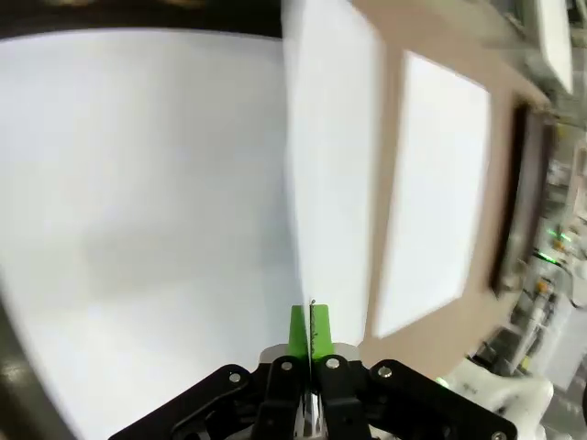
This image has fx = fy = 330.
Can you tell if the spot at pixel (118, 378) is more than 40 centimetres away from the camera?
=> No.
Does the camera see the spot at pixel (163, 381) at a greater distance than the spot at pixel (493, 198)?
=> No.
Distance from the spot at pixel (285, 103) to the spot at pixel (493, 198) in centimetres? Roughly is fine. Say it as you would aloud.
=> Forty-four centimetres.
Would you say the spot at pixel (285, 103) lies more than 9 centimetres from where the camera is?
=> Yes.
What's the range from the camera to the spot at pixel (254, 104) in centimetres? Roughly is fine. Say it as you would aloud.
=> Nineteen centimetres.
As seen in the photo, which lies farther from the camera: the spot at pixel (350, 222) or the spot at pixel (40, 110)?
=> The spot at pixel (350, 222).
